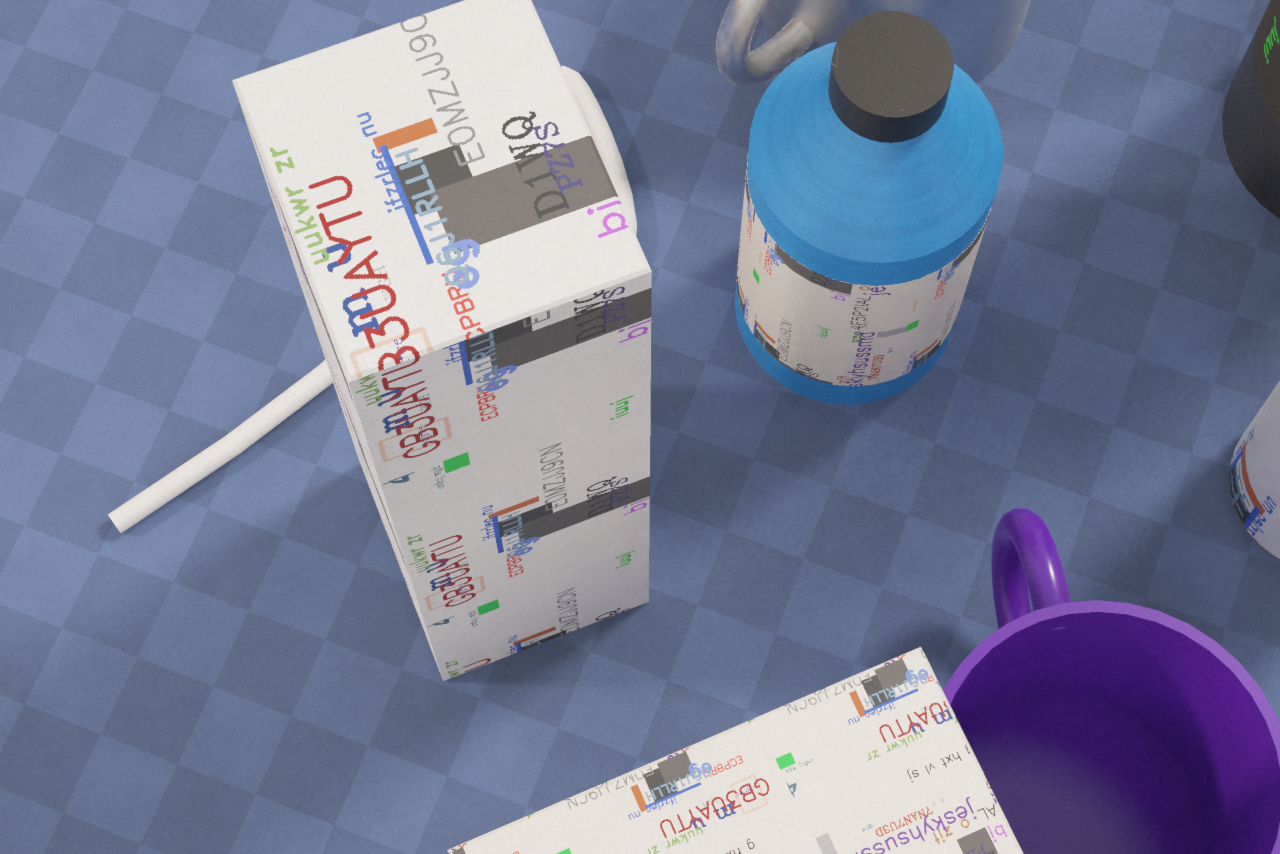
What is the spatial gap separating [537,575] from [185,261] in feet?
0.581

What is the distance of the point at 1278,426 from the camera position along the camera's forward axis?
0.618 metres

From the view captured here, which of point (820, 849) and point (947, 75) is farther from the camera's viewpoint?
point (947, 75)

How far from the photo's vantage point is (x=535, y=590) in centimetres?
60.9

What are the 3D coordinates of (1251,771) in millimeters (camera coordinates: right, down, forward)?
(156, 88, 584)

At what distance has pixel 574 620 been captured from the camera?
2.129ft

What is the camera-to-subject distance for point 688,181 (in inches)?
27.99

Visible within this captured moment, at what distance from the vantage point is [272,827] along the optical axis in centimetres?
63.9

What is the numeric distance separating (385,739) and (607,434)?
165mm

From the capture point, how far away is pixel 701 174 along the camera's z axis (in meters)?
0.712

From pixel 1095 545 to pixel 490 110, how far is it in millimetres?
280

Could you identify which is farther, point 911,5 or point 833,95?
point 911,5

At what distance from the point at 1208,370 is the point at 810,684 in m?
0.156

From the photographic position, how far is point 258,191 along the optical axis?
0.710 m

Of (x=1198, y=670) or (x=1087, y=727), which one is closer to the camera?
(x=1198, y=670)

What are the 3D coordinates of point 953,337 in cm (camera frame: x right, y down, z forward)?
(9.5, -2.7, 69.2)

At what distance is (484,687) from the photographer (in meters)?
0.653
